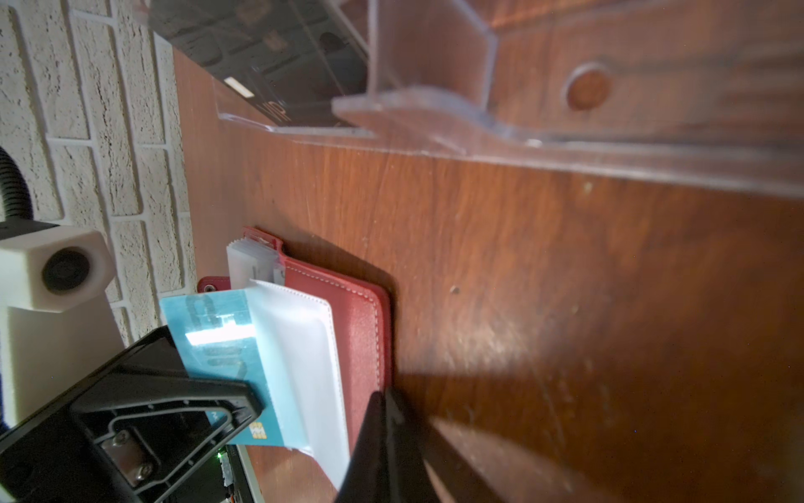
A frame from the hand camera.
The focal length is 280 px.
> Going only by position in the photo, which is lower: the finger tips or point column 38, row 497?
point column 38, row 497
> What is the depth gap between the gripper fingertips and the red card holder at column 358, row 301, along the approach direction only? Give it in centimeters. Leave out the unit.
1.4
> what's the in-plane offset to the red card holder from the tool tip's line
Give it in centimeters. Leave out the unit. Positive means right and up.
(-0.8, 3.1)
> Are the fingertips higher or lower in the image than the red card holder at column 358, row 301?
lower
